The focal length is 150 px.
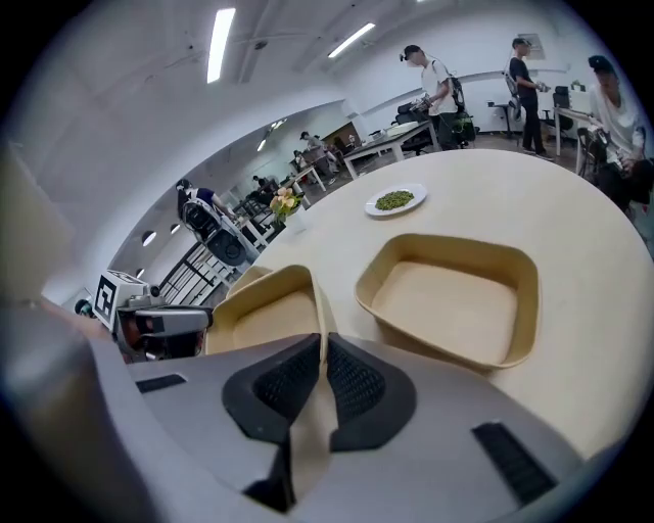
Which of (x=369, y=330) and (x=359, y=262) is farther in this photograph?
(x=359, y=262)

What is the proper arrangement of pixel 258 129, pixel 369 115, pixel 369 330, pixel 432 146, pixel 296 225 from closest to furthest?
1. pixel 369 330
2. pixel 296 225
3. pixel 432 146
4. pixel 258 129
5. pixel 369 115

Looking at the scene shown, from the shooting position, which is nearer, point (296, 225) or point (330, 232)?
point (330, 232)

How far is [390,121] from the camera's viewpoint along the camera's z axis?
3396 mm

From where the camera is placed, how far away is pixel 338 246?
33.9cm

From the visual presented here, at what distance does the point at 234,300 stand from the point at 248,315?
0.031 m

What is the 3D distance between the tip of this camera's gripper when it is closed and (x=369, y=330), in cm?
9.4

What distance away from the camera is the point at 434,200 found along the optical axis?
11.00 inches

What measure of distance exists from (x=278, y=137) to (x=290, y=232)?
492.3 cm

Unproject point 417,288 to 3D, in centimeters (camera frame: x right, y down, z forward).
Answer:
(11.0, 3.9, 17.0)

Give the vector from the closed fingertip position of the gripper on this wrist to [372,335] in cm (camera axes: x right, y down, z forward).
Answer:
(6.0, 4.0, 5.8)

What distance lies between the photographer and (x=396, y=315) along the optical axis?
160 mm

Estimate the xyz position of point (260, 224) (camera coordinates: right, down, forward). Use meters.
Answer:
(-1.503, -0.726, 3.260)

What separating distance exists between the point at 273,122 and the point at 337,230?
4.159 metres

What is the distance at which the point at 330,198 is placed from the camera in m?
0.648

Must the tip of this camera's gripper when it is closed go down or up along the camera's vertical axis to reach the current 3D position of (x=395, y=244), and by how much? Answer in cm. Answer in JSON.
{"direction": "up", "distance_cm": 6.9}

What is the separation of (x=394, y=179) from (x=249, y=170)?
15.088 ft

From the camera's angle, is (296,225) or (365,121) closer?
(296,225)

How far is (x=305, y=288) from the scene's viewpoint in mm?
180

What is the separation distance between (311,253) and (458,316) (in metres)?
0.316

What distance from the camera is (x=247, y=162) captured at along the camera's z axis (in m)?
3.639

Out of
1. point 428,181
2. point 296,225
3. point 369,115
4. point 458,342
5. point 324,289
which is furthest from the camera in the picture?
point 369,115

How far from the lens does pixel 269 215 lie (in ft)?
10.929

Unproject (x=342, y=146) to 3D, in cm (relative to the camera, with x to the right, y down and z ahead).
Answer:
(53.4, -375.3, 459.6)

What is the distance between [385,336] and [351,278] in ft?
0.368

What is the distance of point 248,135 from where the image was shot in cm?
270.1

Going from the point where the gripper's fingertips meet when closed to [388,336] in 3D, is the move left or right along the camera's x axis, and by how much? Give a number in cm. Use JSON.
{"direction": "right", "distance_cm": 7.6}
